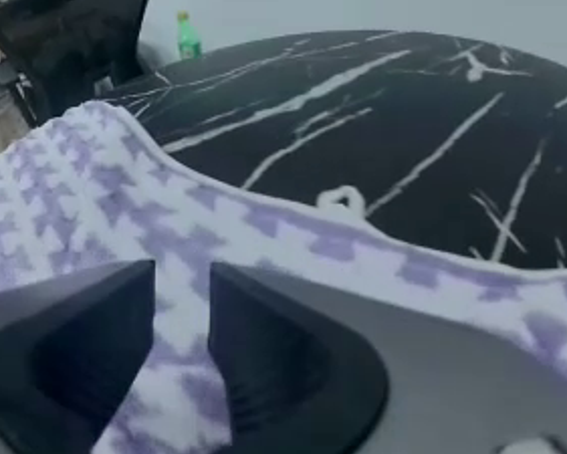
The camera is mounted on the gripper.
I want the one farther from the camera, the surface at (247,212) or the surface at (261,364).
The surface at (247,212).
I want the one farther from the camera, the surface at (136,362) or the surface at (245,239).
The surface at (245,239).
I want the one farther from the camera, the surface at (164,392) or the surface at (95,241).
The surface at (95,241).
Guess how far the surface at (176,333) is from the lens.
16.0 centimetres.
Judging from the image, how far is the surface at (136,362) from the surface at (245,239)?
10.7 centimetres.
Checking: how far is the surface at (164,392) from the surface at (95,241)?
11.3 centimetres.
